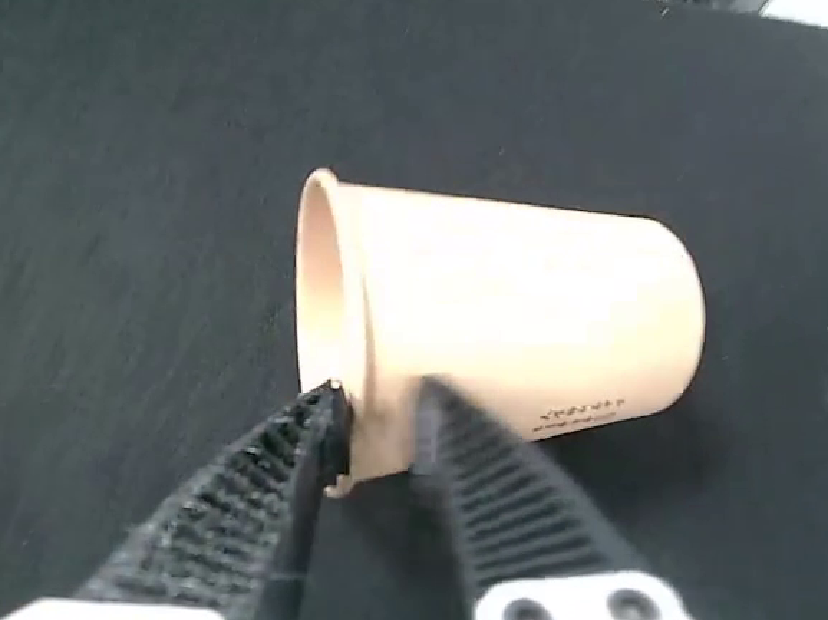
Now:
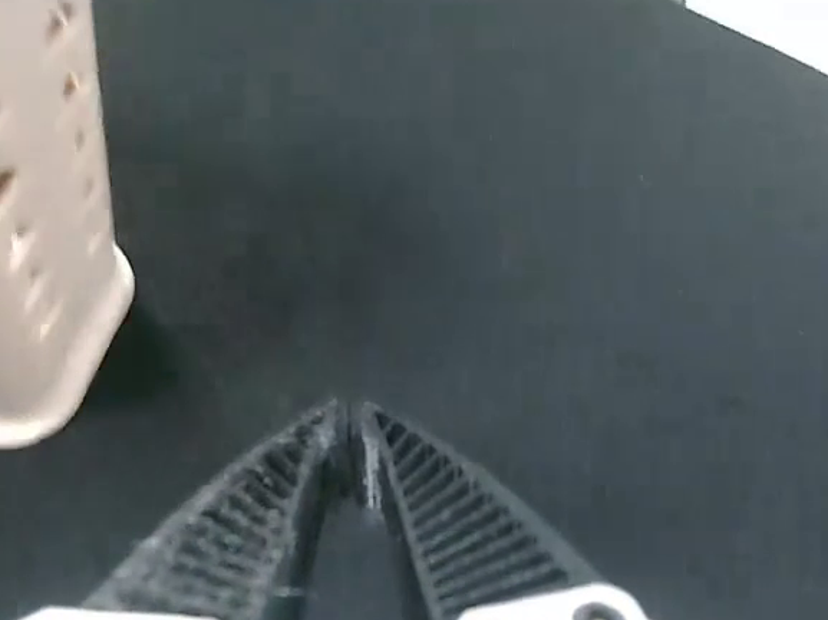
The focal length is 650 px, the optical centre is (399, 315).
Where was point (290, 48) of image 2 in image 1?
[267, 339]
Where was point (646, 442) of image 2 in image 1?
out of view
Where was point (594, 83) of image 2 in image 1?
[744, 257]
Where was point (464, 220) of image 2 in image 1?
hidden
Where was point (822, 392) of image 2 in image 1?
out of view
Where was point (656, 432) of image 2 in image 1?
out of view
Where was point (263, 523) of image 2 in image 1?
on the gripper
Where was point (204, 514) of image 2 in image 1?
on the gripper
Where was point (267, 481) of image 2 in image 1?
on the gripper
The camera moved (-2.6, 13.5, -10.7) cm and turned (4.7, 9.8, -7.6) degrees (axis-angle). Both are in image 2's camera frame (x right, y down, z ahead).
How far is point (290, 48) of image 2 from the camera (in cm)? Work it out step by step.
In image 1: (267, 339)
Lens distortion: small
Corrected for the turn = (267, 339) rotated by (-4.7, -9.8, 7.6) degrees = (139, 369)
Disparity in y = 369 - 48 = 321 px
Pixels from centre = 369 - 315 = 54 px
Depth = (focal length × move down - pixels from centre × move ahead) / disparity = (650 × 13.5 - 54 × (-10.7)) / 321 = (8775 - (-577.8)) / 321 = 9352.8 / 321 = 29.1 cm
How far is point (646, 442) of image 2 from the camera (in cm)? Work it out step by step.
In image 1: out of view, so can't triangulate
Estimated depth ≈ 25.2 cm
